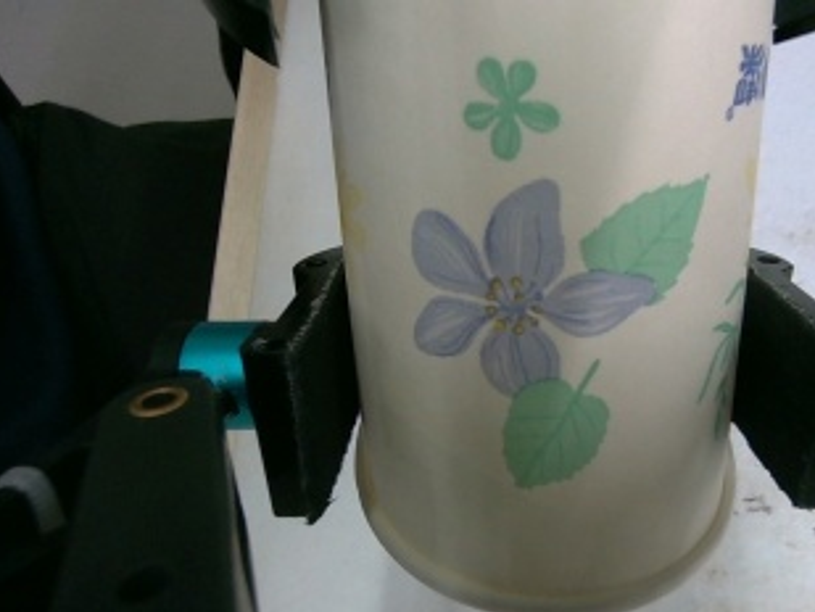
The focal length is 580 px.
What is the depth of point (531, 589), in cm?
8.5
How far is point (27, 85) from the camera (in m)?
0.873
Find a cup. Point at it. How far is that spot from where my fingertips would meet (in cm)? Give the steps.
Where the fingertips would meet: pixel (535, 349), depth ≈ 11.2 cm
Cup: pixel (547, 122), depth ≈ 6.3 cm
Forward = object depth − fingertip depth = 6.3 − 11.2 = -4.9 cm
Right of the fingertips ≈ -0.3 cm
Down from the fingertips ≈ -2.8 cm
Distance = √(forward² + right² + down²) = √((-4.9)² + (-0.3)² + (-2.8)²) = 5.7 cm
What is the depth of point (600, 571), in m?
0.084
